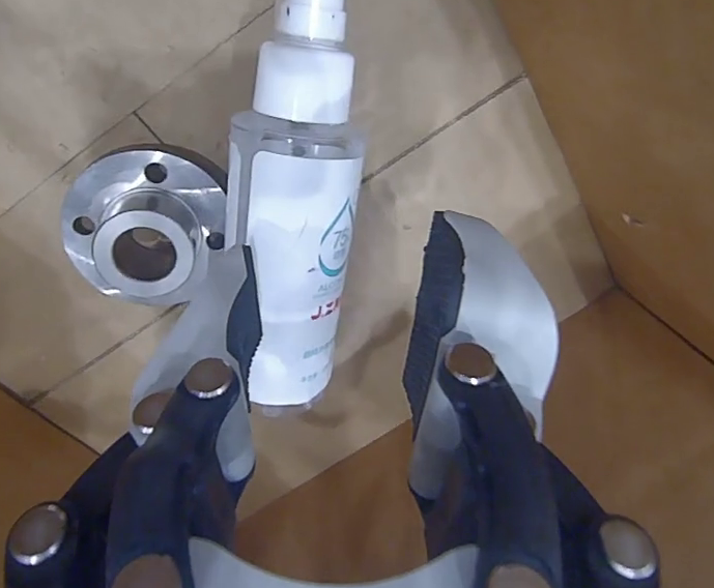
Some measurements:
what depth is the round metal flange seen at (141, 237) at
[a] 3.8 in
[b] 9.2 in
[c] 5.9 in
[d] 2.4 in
c
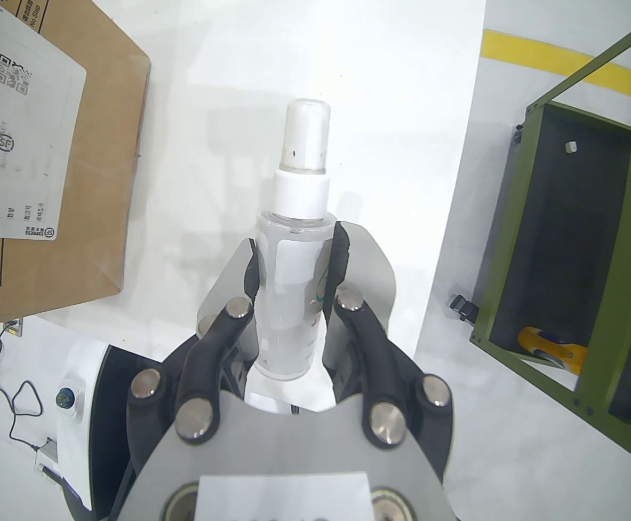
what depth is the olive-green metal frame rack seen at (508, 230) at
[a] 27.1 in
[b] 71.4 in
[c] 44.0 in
a
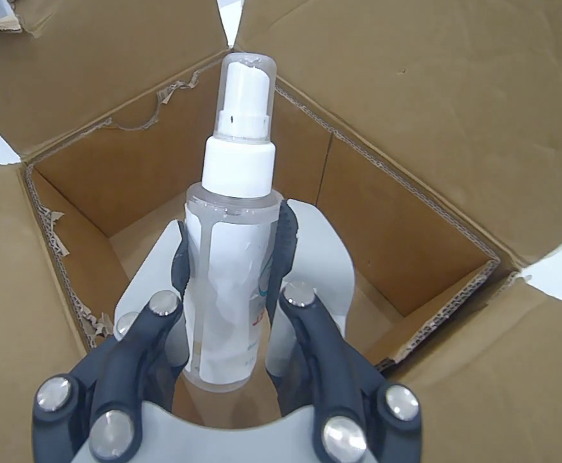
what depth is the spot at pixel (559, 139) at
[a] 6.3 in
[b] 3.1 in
a
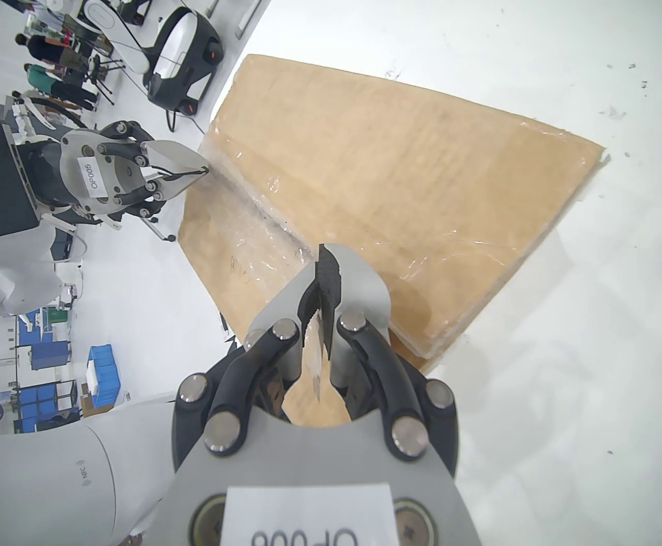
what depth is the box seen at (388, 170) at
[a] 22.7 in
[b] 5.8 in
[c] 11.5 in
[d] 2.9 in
b
